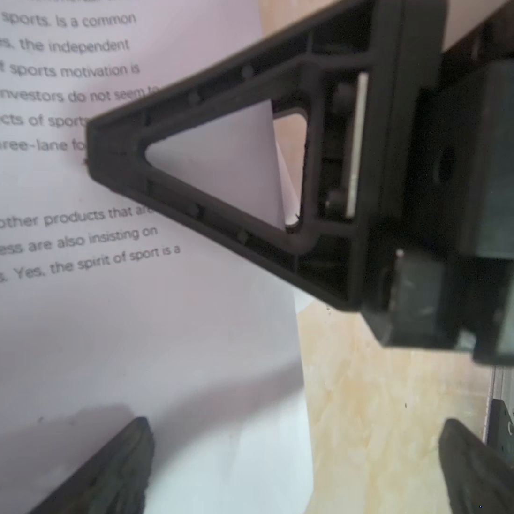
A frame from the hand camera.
left or right the paper at <48, 314>:
left
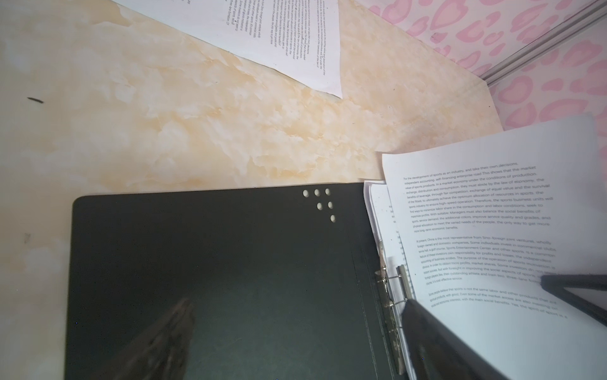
left or right the top sheet at <281, 33>:
left
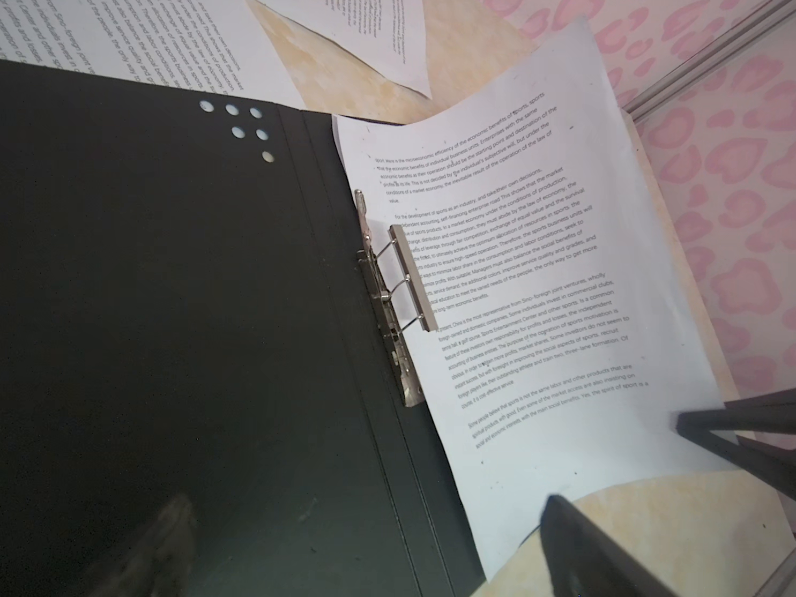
left or right the paper at <560, 367>:
right
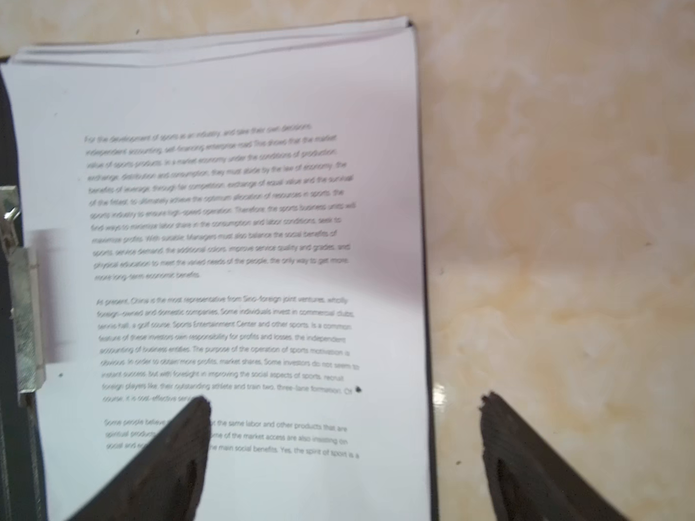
left or right the silver metal spine clip at <5, 196>:
left
